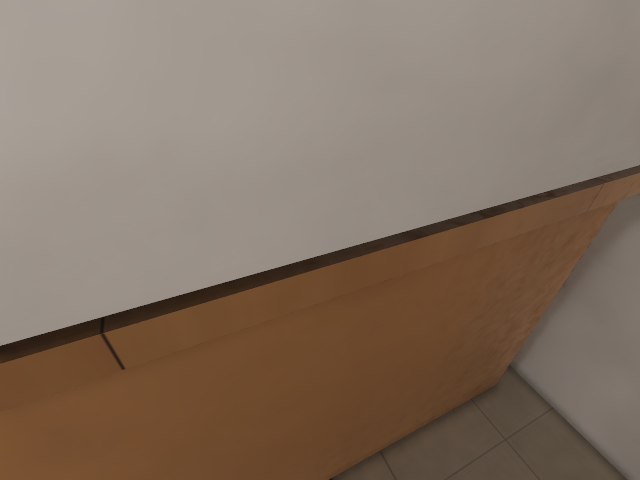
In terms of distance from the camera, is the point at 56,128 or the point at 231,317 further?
the point at 231,317

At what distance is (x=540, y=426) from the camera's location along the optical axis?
109.9 cm

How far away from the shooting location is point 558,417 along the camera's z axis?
3.692 ft

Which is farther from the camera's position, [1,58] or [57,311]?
[57,311]

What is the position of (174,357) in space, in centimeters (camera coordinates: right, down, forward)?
(-18.1, 14.6, 39.6)

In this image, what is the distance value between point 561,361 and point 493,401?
0.27 m

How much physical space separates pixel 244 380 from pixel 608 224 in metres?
1.01

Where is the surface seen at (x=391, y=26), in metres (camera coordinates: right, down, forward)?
(0.057, -0.171, 0.255)

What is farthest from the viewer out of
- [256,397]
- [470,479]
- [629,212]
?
[470,479]

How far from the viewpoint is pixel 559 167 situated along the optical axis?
485mm

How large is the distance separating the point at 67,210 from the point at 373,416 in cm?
82.9

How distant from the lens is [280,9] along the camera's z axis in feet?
0.71

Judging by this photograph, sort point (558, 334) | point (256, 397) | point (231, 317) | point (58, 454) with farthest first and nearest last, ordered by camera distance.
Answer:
1. point (558, 334)
2. point (256, 397)
3. point (58, 454)
4. point (231, 317)

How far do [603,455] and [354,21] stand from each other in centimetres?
146.9

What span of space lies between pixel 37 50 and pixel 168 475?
636 millimetres

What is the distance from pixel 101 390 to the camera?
0.37m

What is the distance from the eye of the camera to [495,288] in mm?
710

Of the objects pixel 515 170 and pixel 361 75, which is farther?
pixel 515 170

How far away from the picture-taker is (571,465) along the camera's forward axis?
1008 millimetres

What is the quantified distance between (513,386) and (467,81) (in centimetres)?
128.9

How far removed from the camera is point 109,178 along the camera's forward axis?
22.8 cm

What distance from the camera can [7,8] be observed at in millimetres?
164

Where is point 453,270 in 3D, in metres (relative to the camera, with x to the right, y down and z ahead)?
(0.243, 0.056, 0.581)
